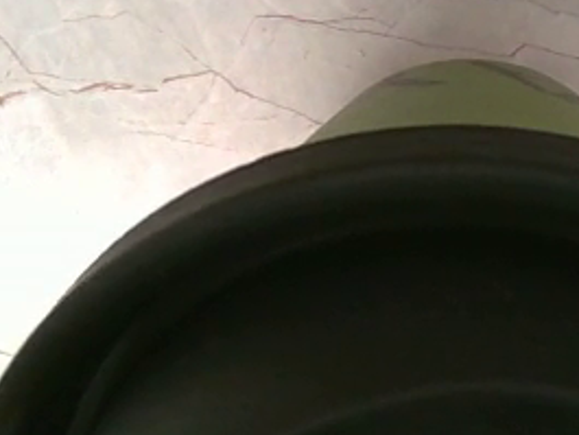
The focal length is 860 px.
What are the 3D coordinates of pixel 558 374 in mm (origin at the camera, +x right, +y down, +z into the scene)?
(17, 10, 52)

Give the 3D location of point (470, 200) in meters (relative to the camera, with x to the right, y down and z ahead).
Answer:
(0.013, -0.001, 0.062)

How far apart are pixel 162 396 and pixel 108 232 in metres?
0.132

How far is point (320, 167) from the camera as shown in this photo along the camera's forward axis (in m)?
0.064

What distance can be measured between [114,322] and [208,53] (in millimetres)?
110

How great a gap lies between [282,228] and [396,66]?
0.108 m

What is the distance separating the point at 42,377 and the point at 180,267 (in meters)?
0.016

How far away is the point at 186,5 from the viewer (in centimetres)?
17.1

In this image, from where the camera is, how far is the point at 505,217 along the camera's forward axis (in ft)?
0.203

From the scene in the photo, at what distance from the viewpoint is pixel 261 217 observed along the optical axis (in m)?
0.065

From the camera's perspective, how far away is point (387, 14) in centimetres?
16.3

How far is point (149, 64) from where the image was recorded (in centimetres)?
17.7

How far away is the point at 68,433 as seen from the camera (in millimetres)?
78

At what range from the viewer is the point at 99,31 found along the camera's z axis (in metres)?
0.177

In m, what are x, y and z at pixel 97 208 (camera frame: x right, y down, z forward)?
(-0.040, -0.002, 0.192)

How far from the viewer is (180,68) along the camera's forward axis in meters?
0.176

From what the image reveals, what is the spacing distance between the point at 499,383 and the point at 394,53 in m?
0.122
